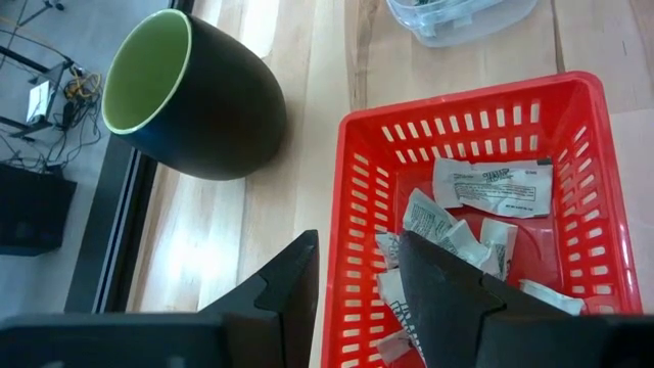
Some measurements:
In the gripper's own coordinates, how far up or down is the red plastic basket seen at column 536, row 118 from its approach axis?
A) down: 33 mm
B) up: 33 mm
B
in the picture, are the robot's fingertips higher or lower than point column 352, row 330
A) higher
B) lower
A
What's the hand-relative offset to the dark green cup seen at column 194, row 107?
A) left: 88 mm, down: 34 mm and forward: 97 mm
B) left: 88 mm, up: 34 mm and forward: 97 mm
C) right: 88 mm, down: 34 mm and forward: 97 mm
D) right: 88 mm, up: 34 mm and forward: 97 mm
B
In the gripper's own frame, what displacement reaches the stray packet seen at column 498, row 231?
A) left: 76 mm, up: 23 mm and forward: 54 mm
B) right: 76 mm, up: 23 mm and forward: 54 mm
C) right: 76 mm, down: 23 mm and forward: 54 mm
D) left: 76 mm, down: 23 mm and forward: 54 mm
C
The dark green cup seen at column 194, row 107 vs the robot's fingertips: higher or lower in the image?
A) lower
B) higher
B
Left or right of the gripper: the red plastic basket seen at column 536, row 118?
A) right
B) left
A
